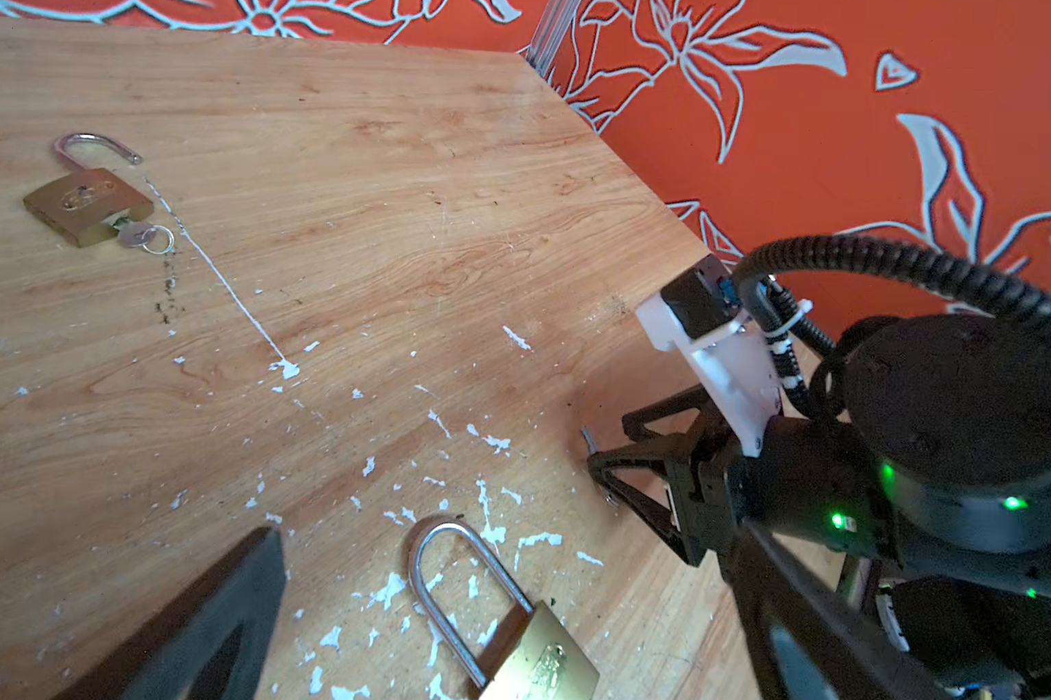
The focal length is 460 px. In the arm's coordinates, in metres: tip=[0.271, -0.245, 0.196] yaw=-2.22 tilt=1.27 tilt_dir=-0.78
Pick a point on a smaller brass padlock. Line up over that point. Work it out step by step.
Smaller brass padlock: pixel (85, 204)
Where the gripper would land: (342, 678)
Error right in the image ≈ -0.205 m
Error up in the image ≈ 0.204 m
Image right, in the arm's axes = (cos(yaw), sin(yaw)) = (cos(-2.22), sin(-2.22)) = (-0.605, -0.797)
Image up, in the arm's axes = (-sin(yaw), cos(yaw)) = (0.797, -0.605)
Move = error right × image right + error up × image up = -0.205 × (-0.605, -0.797) + 0.204 × (0.797, -0.605) = (0.287, 0.040) m
New position = tip + move = (0.271, -0.245) + (0.287, 0.040) = (0.558, -0.205) m
Length of the move = √(0.287² + 0.040²) = 0.290 m
Lined up before moving (within 0.02 m)? 0.290 ≥ 0.02, so no
